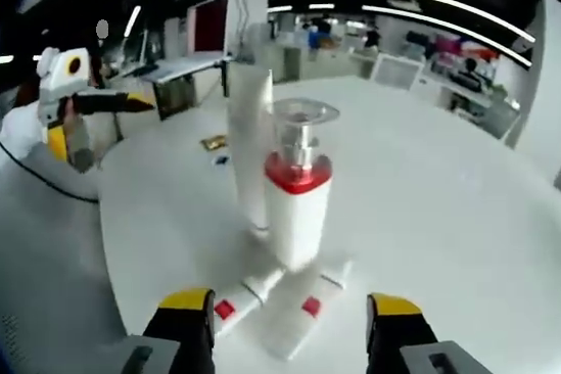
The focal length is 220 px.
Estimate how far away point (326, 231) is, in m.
0.261
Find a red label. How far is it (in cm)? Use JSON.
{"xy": [312, 306], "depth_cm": 16.4}
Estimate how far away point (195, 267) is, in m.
0.215
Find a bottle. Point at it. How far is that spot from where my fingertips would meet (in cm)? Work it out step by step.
Where the fingertips would meet: pixel (310, 282), depth ≈ 12.8 cm
Bottle: pixel (297, 171), depth ≈ 13.2 cm
Forward = object depth - fingertip depth = 13.2 - 12.8 = 0.4 cm
Right of the fingertips ≈ -0.8 cm
Down from the fingertips ≈ -7.0 cm
Straight-line distance = sqrt(forward^2 + right^2 + down^2) = sqrt(0.4^2 + (-0.8)^2 + (-7.0)^2) = 7.1 cm
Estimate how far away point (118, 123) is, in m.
1.321
